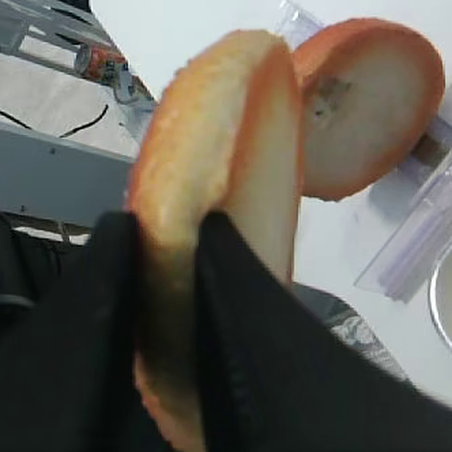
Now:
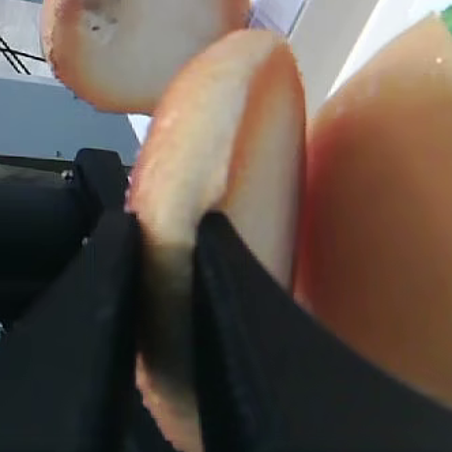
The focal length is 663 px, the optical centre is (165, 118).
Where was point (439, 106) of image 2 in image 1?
out of view
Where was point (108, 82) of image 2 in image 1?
[308, 165]
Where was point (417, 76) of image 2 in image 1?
out of view
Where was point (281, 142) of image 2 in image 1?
moved
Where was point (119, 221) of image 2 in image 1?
on the gripper
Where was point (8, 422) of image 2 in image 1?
on the gripper
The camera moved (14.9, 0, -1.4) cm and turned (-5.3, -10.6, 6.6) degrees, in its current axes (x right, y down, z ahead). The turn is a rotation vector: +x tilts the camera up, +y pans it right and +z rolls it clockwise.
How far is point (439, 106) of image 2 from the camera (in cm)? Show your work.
Match in image 1: out of view, so can't triangulate
Depth by eye ≈ 15.5 cm
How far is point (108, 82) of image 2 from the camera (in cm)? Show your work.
Match in image 1: (308, 165)
Lens distortion: small
With the camera's turn undone = (308, 165) rotated by (5.3, 10.6, -6.6) degrees = (444, 79)
Parallax in x = 444 − 108 = 336 px
Pixels from centre = 444 − 165 = 279 px
Depth = (focal length × move right − pixels from centre × move ahead) / parallax = (663 × 14.9 − 279 × (-1.4)) / 336 = (9878.7 − (-390.6)) / 336 = 10269.3 / 336 = 30.6 cm
